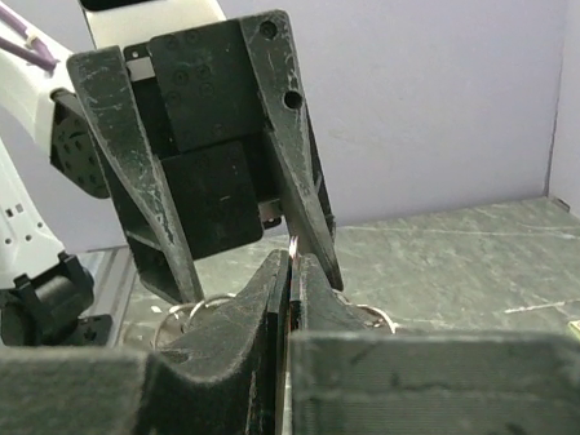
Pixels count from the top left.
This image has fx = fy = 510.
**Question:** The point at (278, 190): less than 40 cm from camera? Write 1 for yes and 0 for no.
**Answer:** 1

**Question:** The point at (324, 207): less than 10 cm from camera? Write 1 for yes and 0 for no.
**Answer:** 0

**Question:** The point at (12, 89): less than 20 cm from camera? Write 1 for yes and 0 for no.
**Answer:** 0

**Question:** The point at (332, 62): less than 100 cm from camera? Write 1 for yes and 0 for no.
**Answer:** 1

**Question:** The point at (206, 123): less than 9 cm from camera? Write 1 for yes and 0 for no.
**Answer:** 0

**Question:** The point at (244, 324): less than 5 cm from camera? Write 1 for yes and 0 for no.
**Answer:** 0

